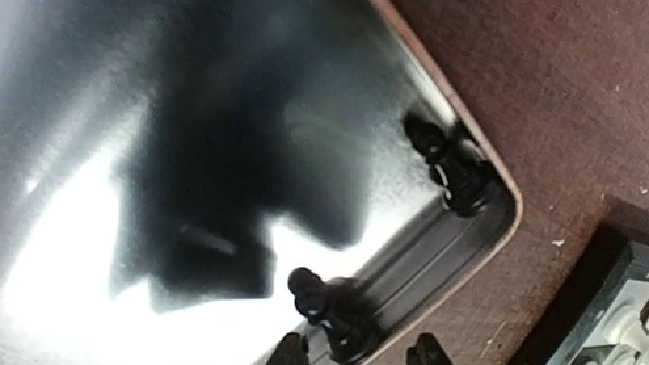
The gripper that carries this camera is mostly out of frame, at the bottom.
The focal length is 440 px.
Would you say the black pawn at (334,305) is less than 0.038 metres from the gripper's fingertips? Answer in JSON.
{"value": true}
